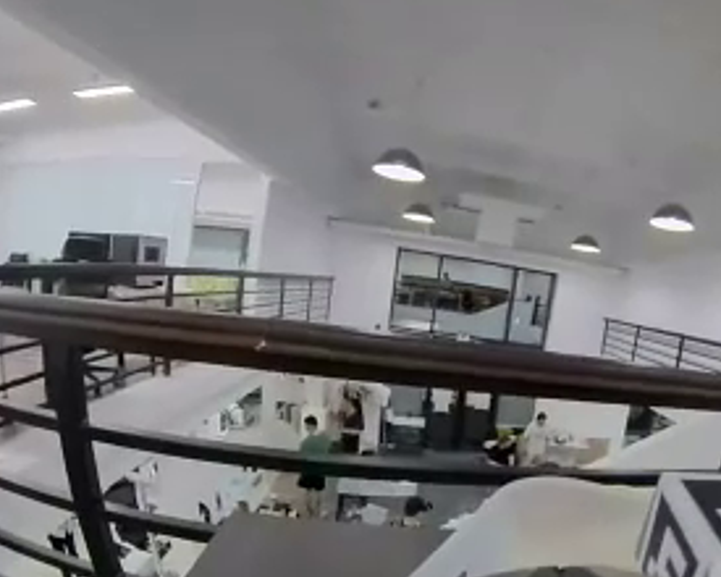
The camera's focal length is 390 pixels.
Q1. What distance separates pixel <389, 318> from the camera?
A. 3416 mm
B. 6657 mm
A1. B

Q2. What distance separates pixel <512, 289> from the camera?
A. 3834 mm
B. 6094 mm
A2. B

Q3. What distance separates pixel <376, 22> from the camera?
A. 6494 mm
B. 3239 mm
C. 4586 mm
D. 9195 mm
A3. B

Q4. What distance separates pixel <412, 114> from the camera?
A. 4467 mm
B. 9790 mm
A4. A

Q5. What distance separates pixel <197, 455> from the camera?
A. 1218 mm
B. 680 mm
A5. B

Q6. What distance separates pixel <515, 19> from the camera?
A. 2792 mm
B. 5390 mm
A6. A

